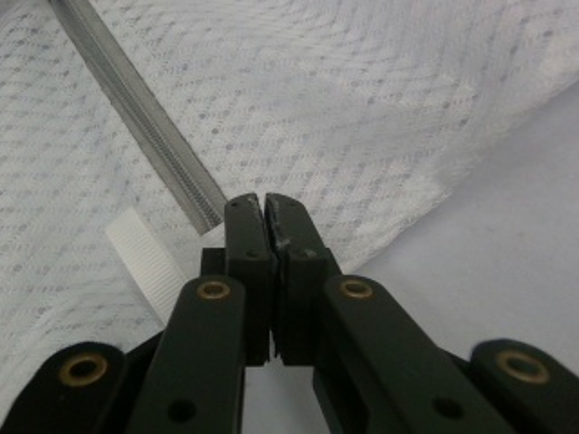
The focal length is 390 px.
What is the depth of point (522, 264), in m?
0.101
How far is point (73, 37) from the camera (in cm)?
16.3
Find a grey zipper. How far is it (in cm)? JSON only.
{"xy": [176, 163], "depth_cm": 12.8}
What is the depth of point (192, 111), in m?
0.136
